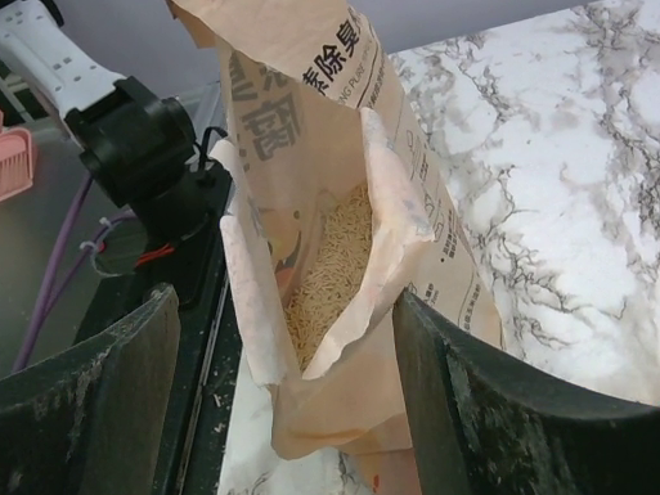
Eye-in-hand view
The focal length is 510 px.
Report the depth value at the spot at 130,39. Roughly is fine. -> Approx. 0.65 m
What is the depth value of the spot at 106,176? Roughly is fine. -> Approx. 0.38 m
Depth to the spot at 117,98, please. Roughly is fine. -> Approx. 0.39 m
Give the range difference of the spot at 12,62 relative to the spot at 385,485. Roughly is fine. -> Approx. 0.16 m
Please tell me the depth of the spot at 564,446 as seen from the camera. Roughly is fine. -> Approx. 0.05 m
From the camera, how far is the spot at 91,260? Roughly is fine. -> Approx. 0.49 m
